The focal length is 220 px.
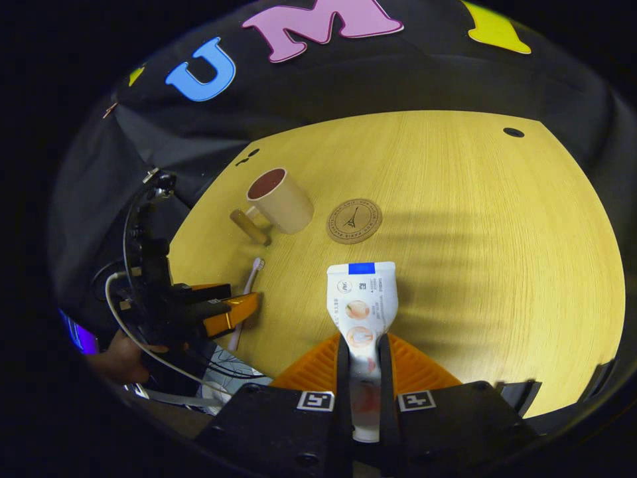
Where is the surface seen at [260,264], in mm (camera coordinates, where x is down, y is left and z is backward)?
(50, 105, -370)

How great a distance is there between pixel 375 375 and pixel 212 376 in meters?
1.734

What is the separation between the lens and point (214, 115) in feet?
2.015

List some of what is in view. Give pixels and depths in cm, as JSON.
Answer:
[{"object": "toothpaste", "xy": [361, 302], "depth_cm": 12.8}]

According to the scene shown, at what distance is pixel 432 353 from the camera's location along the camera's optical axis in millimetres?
175

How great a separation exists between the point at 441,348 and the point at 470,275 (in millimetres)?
105

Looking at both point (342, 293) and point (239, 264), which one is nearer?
point (342, 293)

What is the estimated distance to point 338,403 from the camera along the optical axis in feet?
0.209

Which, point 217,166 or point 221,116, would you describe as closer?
point 221,116

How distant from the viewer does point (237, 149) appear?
80.3 cm

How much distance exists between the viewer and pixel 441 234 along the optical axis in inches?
9.88

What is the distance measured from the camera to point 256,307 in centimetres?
32.0

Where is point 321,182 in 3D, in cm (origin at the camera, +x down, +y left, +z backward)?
(-13.7, -0.3, -44.2)

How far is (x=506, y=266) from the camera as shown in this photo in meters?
0.180

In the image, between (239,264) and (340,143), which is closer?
(239,264)

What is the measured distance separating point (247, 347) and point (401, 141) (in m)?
0.559

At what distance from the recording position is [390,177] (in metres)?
0.359

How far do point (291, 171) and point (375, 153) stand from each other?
219 mm
